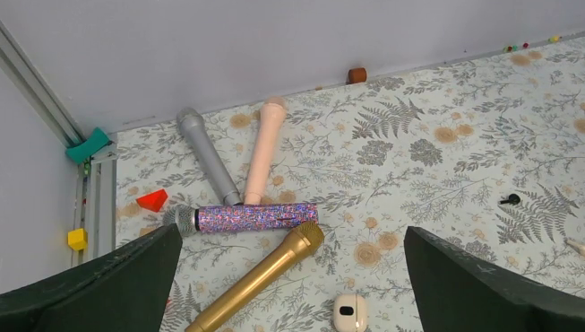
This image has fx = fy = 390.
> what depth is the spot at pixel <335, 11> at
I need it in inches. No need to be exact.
~27 in
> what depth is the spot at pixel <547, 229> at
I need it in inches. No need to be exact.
~23 in
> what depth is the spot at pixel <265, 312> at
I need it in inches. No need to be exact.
~21 in
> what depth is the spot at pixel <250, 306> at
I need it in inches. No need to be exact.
~21 in
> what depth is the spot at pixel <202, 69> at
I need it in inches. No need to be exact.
~28 in
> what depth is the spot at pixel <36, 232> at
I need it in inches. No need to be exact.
~22 in
